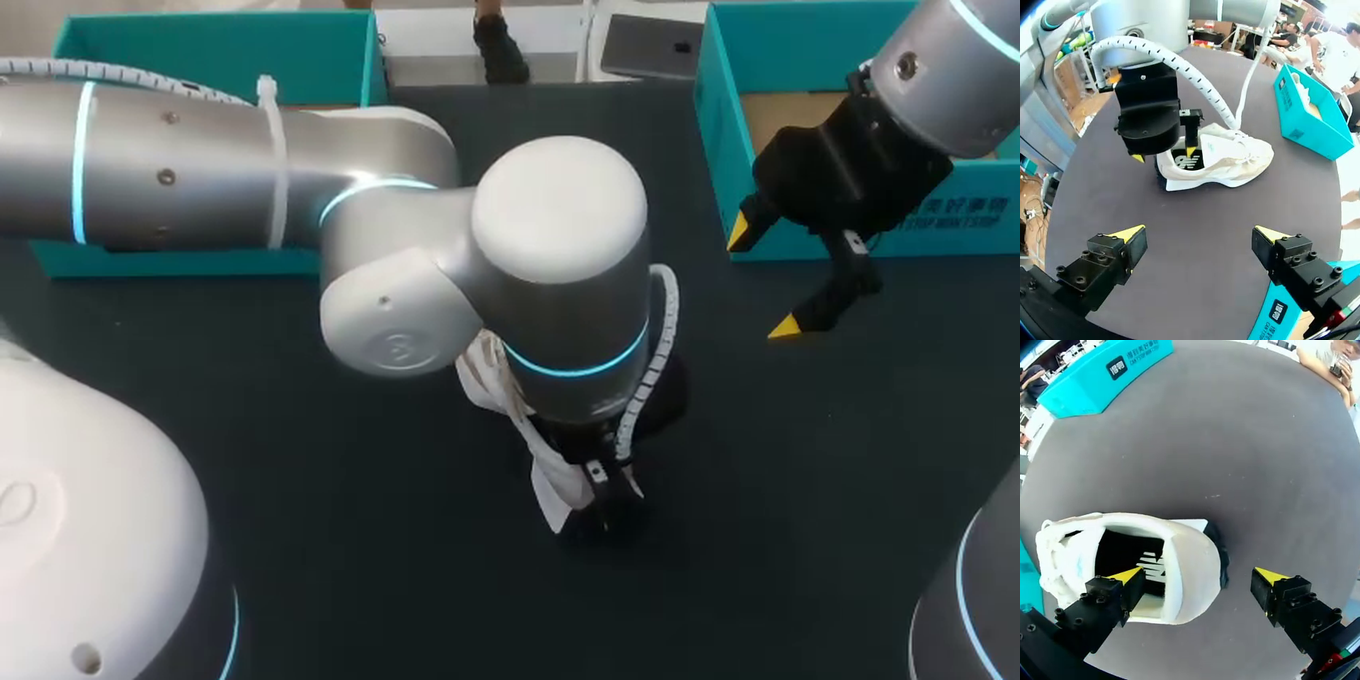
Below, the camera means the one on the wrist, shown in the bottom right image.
pixel (1289, 521) depth from viewpoint (centimetres): 17.0
pixel (1100, 407) depth from viewpoint (centimetres): 23.4
pixel (1200, 491)–the insole at pixel (1140, 548) distance (centimetres): 10.1
the insole at pixel (1140, 548) distance from lens (centimetres): 14.1
